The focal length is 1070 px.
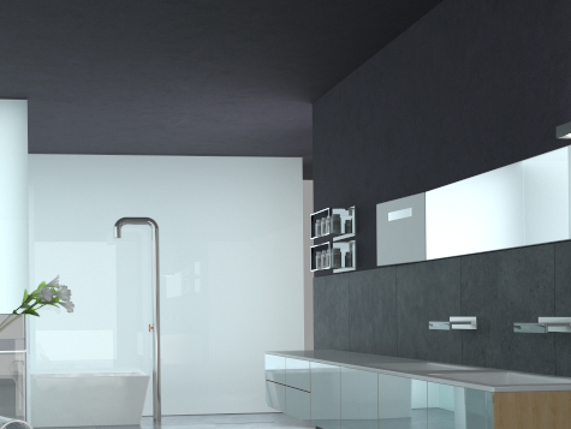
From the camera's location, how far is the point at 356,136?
1037 cm

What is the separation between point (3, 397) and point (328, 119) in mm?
4399

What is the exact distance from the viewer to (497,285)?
711cm

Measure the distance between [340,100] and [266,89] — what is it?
0.83 m

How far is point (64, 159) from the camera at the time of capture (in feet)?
49.8

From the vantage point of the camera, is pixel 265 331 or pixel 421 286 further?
pixel 265 331

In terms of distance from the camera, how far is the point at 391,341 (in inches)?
362

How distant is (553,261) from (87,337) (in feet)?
32.2

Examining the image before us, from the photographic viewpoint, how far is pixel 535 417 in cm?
542

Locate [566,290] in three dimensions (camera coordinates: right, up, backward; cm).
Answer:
(160, -44, -619)

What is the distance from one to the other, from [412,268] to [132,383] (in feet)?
20.7

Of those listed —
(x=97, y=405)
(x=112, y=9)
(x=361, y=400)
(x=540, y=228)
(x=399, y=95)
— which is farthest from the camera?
(x=97, y=405)

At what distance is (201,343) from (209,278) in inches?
37.6

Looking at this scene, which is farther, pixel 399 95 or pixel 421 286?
pixel 399 95

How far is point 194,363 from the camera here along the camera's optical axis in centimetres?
1531

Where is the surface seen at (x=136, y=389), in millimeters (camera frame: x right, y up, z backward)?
(-1976, -2324, -13920)

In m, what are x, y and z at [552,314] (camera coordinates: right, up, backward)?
(1.56, -0.59, -6.35)

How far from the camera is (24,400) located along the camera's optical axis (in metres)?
10.3

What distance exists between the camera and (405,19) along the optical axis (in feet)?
28.6

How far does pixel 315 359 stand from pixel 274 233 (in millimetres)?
7022

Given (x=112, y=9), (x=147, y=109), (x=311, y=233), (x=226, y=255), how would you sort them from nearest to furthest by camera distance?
(x=112, y=9)
(x=311, y=233)
(x=147, y=109)
(x=226, y=255)

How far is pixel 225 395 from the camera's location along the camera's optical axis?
15.4 meters

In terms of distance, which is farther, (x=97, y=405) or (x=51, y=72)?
(x=97, y=405)
